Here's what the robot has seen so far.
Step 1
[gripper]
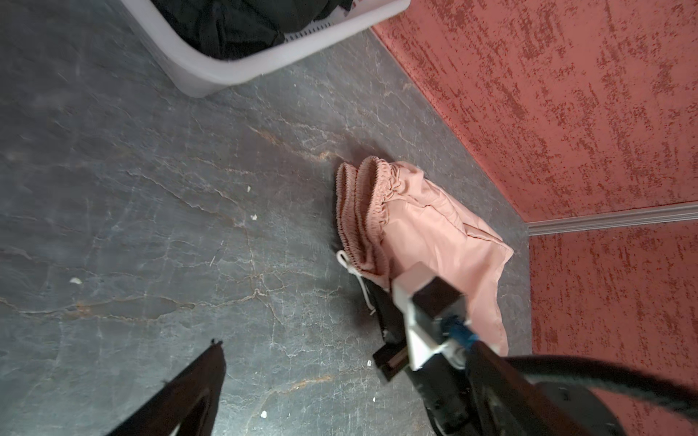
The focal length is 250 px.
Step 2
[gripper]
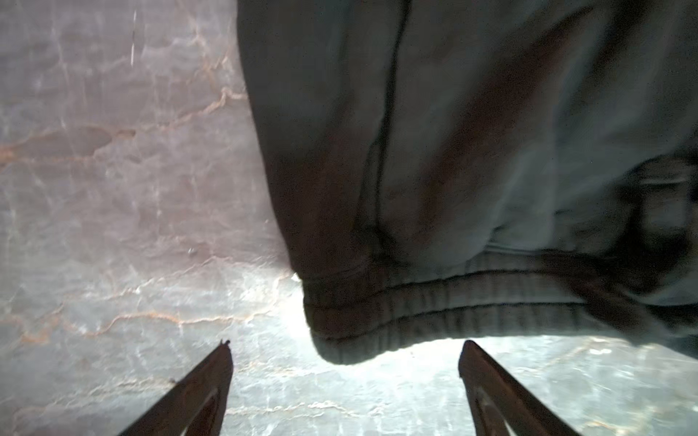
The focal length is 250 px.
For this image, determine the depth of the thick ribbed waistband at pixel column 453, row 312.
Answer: 12.9 cm
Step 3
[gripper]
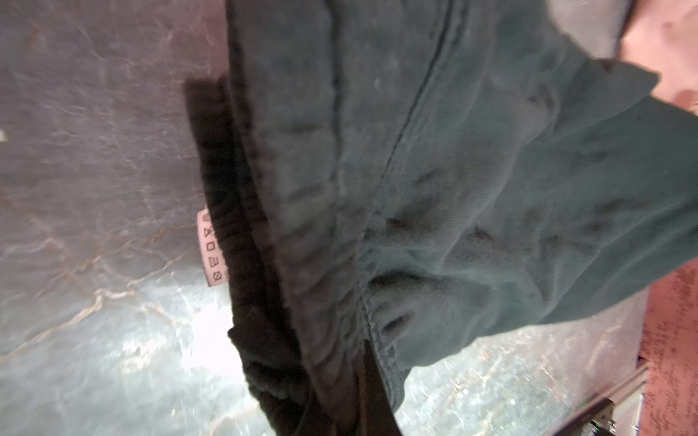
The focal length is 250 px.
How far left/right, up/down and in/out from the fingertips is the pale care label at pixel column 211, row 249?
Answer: 7.0 cm left, 1.5 cm up and 4.9 cm forward
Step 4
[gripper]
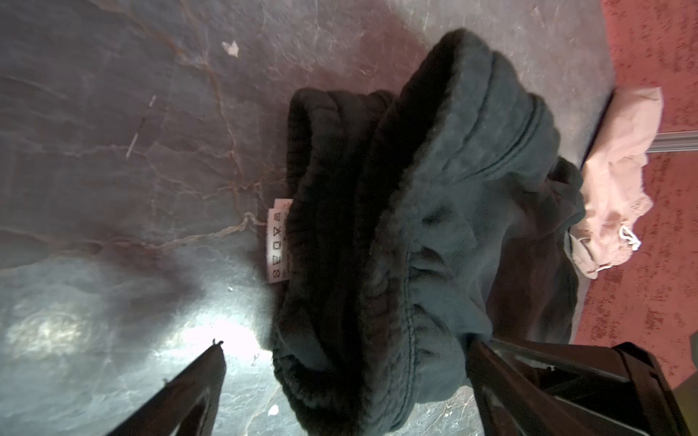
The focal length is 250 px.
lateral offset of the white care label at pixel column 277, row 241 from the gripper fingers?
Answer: 3.6 cm left
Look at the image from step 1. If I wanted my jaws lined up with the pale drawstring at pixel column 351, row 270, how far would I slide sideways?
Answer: 1.0 cm right
